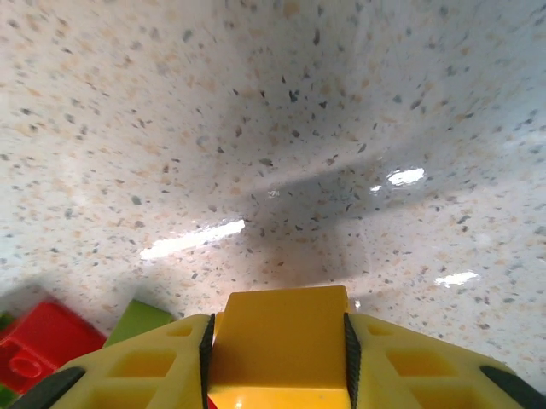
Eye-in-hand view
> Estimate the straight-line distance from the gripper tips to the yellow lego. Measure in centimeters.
0.7
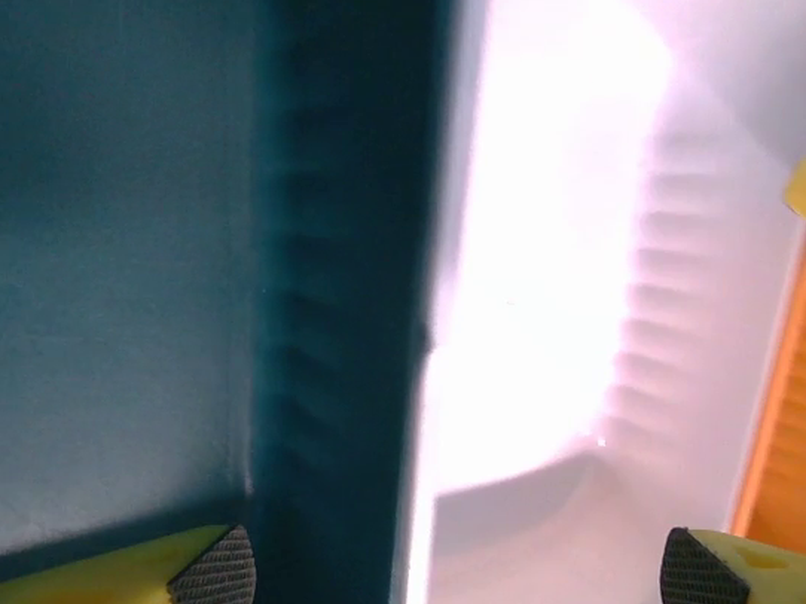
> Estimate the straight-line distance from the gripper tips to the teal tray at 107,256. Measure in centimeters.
10.8
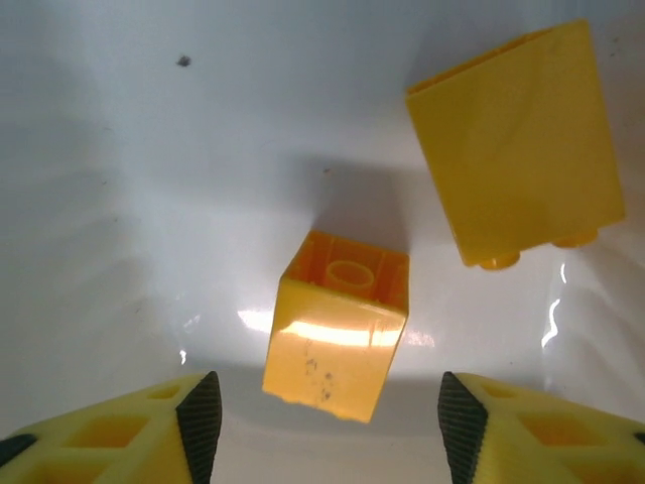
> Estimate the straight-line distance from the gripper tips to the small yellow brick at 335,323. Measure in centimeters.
1.7
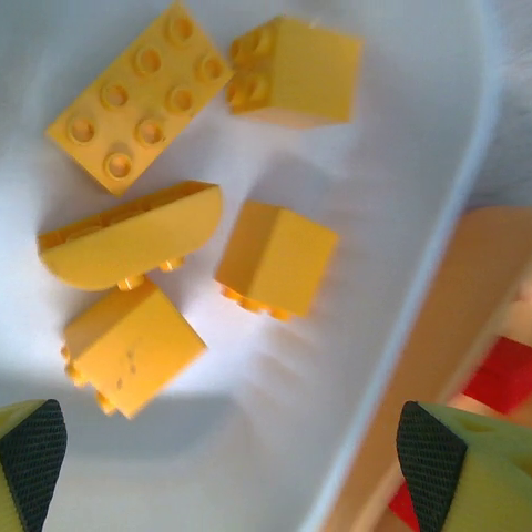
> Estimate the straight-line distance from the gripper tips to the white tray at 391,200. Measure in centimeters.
13.2
